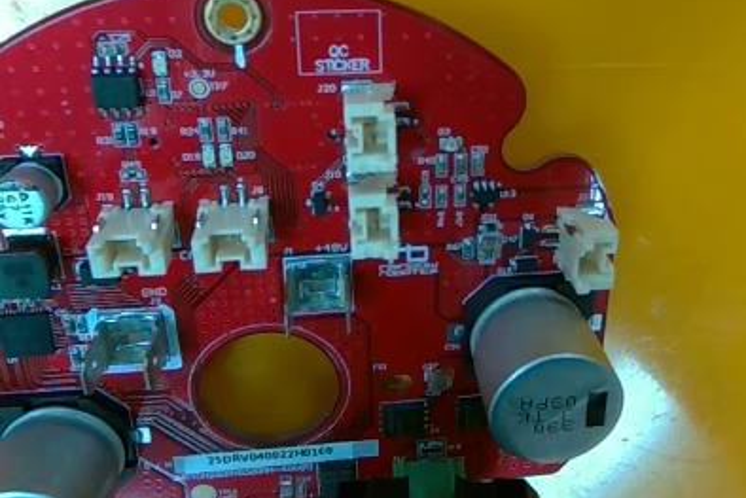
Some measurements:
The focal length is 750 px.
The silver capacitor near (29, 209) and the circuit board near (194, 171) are 1.8 cm apart.
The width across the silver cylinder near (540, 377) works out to 1.6 cm.
